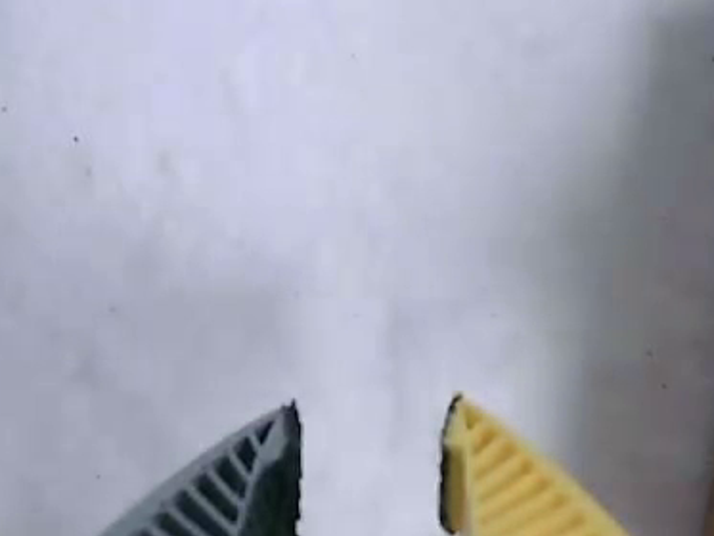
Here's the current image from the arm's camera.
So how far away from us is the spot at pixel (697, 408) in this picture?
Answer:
17.3 centimetres
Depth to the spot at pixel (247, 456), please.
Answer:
11.6 centimetres
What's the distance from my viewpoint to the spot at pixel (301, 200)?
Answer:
18.2 centimetres
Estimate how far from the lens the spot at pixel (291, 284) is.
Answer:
17.8 centimetres
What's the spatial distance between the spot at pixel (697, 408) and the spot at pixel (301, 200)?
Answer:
9.2 centimetres
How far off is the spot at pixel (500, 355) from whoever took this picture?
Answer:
17.5 centimetres
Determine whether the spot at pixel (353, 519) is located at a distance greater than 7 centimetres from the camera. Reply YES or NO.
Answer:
YES
